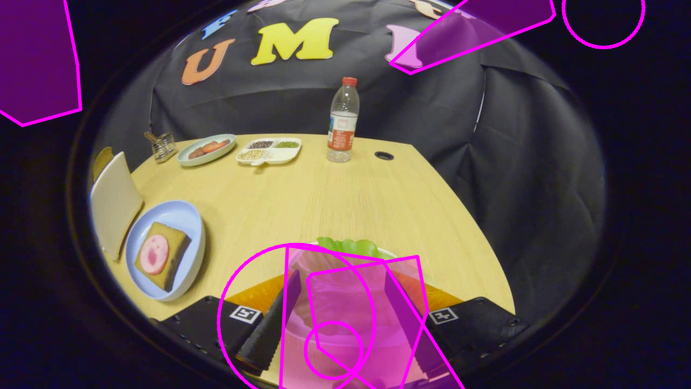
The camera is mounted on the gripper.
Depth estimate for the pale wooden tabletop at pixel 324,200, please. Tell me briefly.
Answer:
Approximately 11.8 in.
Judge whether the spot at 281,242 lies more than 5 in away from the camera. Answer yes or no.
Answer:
yes
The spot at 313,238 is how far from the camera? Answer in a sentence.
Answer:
It's 8.7 in away.
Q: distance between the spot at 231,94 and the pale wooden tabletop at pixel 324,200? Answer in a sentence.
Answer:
That's roughly 30.2 in.
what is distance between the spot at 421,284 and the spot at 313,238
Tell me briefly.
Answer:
Best guess: 6.1 in.
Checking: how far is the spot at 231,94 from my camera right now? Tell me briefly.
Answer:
Roughly 19.6 in from the viewpoint.
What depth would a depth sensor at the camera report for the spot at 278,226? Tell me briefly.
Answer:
9.2 in.
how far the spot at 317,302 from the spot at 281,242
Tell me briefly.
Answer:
~4.4 in
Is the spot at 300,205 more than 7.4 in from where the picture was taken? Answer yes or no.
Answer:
yes
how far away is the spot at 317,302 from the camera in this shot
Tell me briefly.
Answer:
Looks like 4.9 in.
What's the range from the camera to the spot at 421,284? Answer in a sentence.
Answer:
The camera is 4.3 in from the spot at 421,284.
